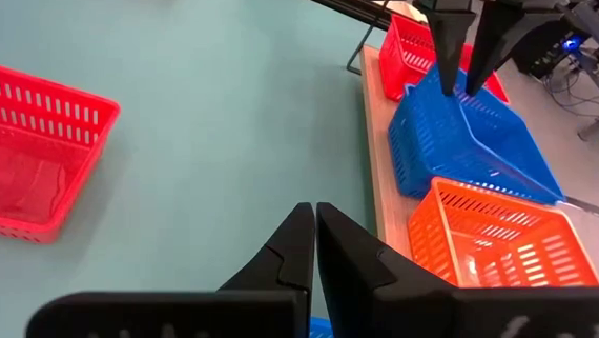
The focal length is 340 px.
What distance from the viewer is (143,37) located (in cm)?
37.5

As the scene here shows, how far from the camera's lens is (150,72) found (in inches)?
13.85

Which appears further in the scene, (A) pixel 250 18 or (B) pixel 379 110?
(A) pixel 250 18

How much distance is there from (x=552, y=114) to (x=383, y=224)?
2.864m

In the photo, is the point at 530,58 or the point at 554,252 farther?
the point at 530,58

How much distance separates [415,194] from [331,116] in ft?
0.475

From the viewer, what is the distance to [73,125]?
0.263 metres

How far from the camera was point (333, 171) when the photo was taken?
0.376m

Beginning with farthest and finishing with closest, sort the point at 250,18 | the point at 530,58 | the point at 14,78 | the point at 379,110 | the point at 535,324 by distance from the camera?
the point at 530,58 → the point at 250,18 → the point at 379,110 → the point at 14,78 → the point at 535,324

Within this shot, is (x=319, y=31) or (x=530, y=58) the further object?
(x=530, y=58)

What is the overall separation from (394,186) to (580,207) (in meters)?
2.335

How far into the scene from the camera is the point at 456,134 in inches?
11.40

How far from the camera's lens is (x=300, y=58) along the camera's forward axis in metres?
0.467

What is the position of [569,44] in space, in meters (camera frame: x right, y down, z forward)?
(1.870, -0.861, 2.421)

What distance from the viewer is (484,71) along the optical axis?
27.2 cm

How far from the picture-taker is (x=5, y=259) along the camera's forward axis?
217mm

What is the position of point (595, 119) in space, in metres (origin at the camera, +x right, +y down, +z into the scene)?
(2.214, -0.370, 2.632)

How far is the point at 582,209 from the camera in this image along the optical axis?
207.4cm

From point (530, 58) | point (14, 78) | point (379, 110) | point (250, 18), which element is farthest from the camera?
point (530, 58)

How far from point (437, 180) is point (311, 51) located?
0.283 meters

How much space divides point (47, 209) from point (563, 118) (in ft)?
10.454

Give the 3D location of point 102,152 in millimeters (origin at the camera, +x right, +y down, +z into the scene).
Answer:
(-165, -14, 283)

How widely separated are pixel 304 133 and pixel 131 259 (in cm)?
21.9
